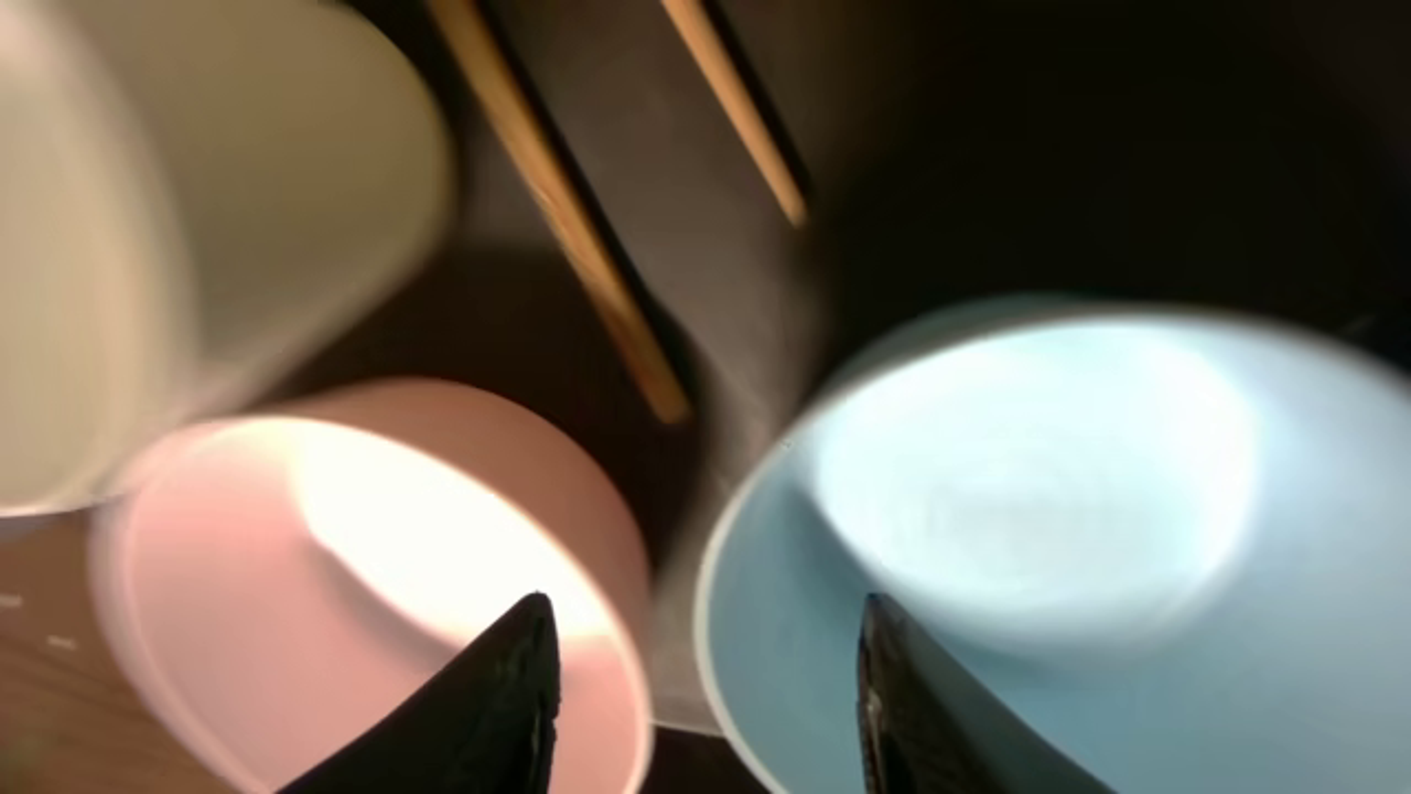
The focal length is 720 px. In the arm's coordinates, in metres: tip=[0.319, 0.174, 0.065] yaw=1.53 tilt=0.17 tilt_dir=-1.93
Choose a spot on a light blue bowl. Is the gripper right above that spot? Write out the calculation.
Light blue bowl: at (1207, 671)
Going straight down, the gripper lands at: (725, 540)
Gap right in the image ≈ 0.098 m
Gap up in the image ≈ -0.040 m
Image right, in the arm's axes = (cos(yaw), sin(yaw)) = (cos(1.53), sin(1.53)) = (0.041, 0.999)
Image up, in the arm's axes = (-sin(yaw), cos(yaw)) = (-0.999, 0.041)
Move = gap right * image right + gap up * image up = 0.098 * (0.041, 0.999) + (-0.040) * (-0.999, 0.041) = (0.044, 0.096) m
Target = tip + move = (0.319, 0.174) + (0.044, 0.096) = (0.363, 0.270) m
Distance to move = sqrt(0.044^2 + 0.096^2) = 0.106 m
Lined up (within 0.02 m)? 0.106 >= 0.02, so no
